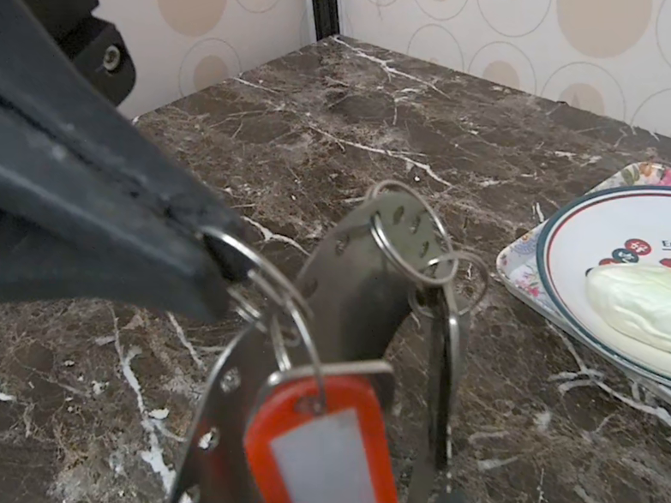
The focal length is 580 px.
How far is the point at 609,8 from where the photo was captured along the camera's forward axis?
0.594 metres

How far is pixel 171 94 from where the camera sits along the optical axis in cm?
79.5

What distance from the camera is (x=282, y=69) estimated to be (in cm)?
78.5

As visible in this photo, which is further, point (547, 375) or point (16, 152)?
point (547, 375)

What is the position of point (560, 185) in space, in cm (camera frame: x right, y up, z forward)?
(20.9, 5.8, 52.4)

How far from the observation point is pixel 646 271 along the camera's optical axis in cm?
35.7

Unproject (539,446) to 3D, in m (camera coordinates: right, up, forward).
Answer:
(0.118, -0.103, 0.338)

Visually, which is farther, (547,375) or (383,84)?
(383,84)

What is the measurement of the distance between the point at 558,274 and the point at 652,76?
12.57 inches

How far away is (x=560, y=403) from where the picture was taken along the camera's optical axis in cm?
35.7

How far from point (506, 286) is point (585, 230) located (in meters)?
0.079

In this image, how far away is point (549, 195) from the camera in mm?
513

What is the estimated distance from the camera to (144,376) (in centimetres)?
40.4

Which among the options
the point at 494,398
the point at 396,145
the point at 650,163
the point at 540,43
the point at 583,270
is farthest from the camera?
the point at 540,43

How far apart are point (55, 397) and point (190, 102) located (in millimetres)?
425

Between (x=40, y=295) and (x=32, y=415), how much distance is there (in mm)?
323

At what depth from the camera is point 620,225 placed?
1.468ft

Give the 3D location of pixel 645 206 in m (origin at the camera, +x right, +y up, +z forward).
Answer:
(0.250, 0.035, 0.455)

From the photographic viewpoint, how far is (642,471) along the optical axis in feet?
1.051

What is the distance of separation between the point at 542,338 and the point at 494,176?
19.4 cm

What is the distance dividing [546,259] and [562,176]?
0.151 m

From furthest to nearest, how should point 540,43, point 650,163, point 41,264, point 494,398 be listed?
point 540,43 → point 650,163 → point 494,398 → point 41,264
